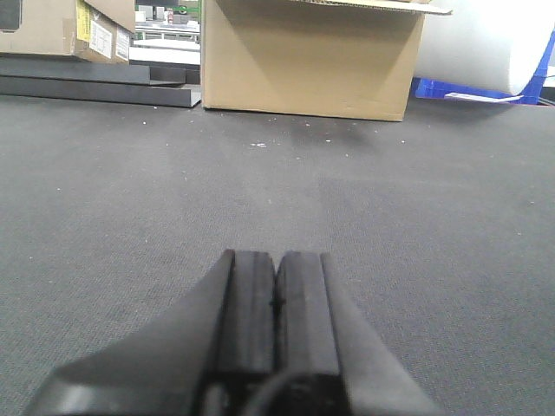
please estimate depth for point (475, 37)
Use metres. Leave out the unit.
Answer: 0.987
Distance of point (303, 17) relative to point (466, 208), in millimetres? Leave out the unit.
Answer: 511
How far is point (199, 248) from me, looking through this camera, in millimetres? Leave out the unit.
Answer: 397
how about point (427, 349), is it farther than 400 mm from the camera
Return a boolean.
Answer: False
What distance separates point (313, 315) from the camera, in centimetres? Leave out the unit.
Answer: 8.7
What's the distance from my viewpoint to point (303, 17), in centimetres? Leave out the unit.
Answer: 84.5
